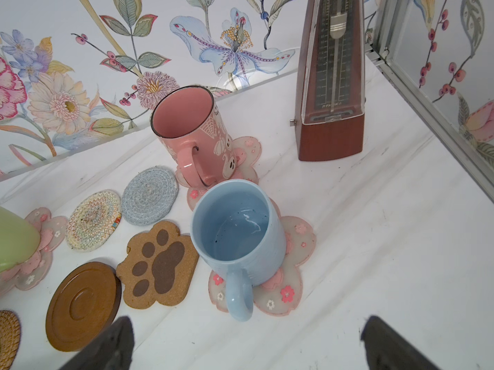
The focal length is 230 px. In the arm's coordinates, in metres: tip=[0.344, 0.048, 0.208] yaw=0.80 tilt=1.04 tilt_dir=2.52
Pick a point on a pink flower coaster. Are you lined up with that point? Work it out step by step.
Pink flower coaster: at (246, 145)
Spot straight below the gripper: (285, 342)
Offset right in the image ≈ -0.041 m
Offset up in the image ≈ 0.276 m
Image right, in the arm's axes = (cos(yaw), sin(yaw)) = (cos(0.80), sin(0.80)) = (0.697, 0.717)
Image up, in the arm's axes = (-sin(yaw), cos(yaw)) = (-0.717, 0.697)
Move = offset right * image right + offset up * image up = -0.041 * (0.697, 0.717) + 0.276 * (-0.717, 0.697) = (-0.226, 0.163) m
Target = tip + move = (0.344, 0.048) + (-0.226, 0.163) = (0.118, 0.211) m
Distance to move = sqrt((-0.226)^2 + 0.163^2) = 0.279 m
Lined up (within 0.02 m)? 0.279 >= 0.02, so no
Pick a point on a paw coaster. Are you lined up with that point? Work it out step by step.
Paw coaster: at (156, 270)
Spot straight below the gripper: (285, 342)
Offset right in the image ≈ -0.173 m
Offset up in the image ≈ 0.083 m
Image right, in the arm's axes = (cos(yaw), sin(yaw)) = (cos(0.80), sin(0.80)) = (0.697, 0.717)
Image up, in the arm's axes = (-sin(yaw), cos(yaw)) = (-0.717, 0.697)
Move = offset right * image right + offset up * image up = -0.173 * (0.697, 0.717) + 0.083 * (-0.717, 0.697) = (-0.180, -0.066) m
Target = tip + move = (0.344, 0.048) + (-0.180, -0.066) = (0.164, -0.018) m
Distance to move = sqrt((-0.180)^2 + (-0.066)^2) = 0.192 m
Lined up (within 0.02 m)? 0.192 >= 0.02, so no
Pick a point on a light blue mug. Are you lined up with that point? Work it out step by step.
Light blue mug: at (237, 233)
Spot straight below the gripper: (285, 342)
Offset right in the image ≈ -0.055 m
Offset up in the image ≈ 0.124 m
Image right, in the arm's axes = (cos(yaw), sin(yaw)) = (cos(0.80), sin(0.80)) = (0.697, 0.717)
Image up, in the arm's axes = (-sin(yaw), cos(yaw)) = (-0.717, 0.697)
Move = offset right * image right + offset up * image up = -0.055 * (0.697, 0.717) + 0.124 * (-0.717, 0.697) = (-0.127, 0.047) m
Target = tip + move = (0.344, 0.048) + (-0.127, 0.047) = (0.217, 0.095) m
Distance to move = sqrt((-0.127)^2 + 0.047^2) = 0.135 m
Lined up (within 0.02 m)? 0.135 >= 0.02, so no
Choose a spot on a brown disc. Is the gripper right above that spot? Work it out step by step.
Brown disc: at (84, 305)
Spot straight below the gripper: (285, 342)
Offset right in the image ≈ -0.277 m
Offset up in the image ≈ 0.044 m
Image right, in the arm's axes = (cos(yaw), sin(yaw)) = (cos(0.80), sin(0.80)) = (0.697, 0.717)
Image up, in the arm's axes = (-sin(yaw), cos(yaw)) = (-0.717, 0.697)
Move = offset right * image right + offset up * image up = -0.277 * (0.697, 0.717) + 0.044 * (-0.717, 0.697) = (-0.225, -0.168) m
Target = tip + move = (0.344, 0.048) + (-0.225, -0.168) = (0.119, -0.120) m
Distance to move = sqrt((-0.225)^2 + (-0.168)^2) = 0.281 m
Lined up (within 0.02 m)? 0.281 >= 0.02, so no
